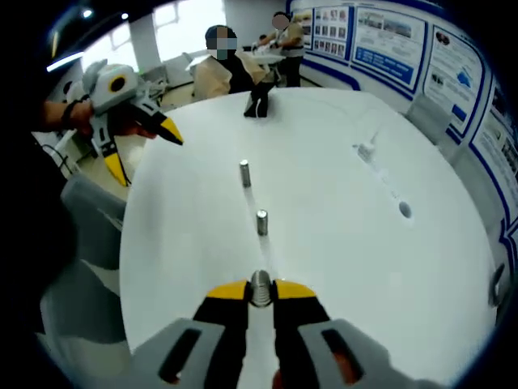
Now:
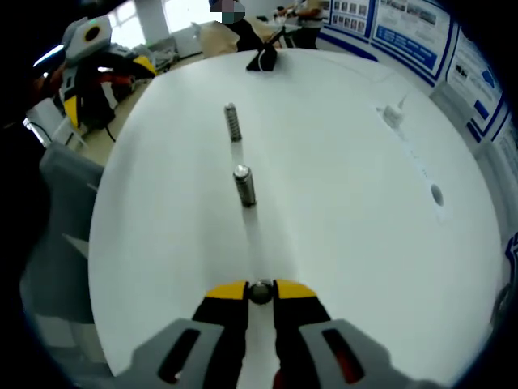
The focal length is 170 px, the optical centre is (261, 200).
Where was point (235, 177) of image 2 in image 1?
[258, 217]
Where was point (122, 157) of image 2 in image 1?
[145, 195]
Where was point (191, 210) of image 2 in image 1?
[220, 239]
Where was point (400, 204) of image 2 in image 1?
[370, 223]
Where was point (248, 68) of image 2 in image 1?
[246, 114]
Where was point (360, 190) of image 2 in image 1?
[338, 217]
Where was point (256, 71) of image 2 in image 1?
[253, 118]
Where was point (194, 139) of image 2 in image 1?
[212, 184]
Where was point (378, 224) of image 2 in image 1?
[353, 239]
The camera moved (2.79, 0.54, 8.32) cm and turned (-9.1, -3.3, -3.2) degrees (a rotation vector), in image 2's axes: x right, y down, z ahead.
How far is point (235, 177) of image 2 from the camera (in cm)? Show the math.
In image 1: (258, 217)
Lens distortion: small
Without the rotation = (258, 217) rotated by (9.1, 3.3, 3.2) degrees = (268, 190)
Shift in x = 268 − 235 = 33 px
Pixels from centre = 268 − 261 = 7 px
Depth = (focal length × move right − pixels from centre × move ahead) ÷ shift = (170 × 2.79 − 7 × 8.32) ÷ 33 = (474.3 − 58.24) ÷ 33 = 416.06 ÷ 33 = 12.6 cm
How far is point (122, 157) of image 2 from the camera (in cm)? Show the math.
In image 1: (145, 195)
Lens distortion: too large to triangulate
Estimated depth ≈ 23.5 cm
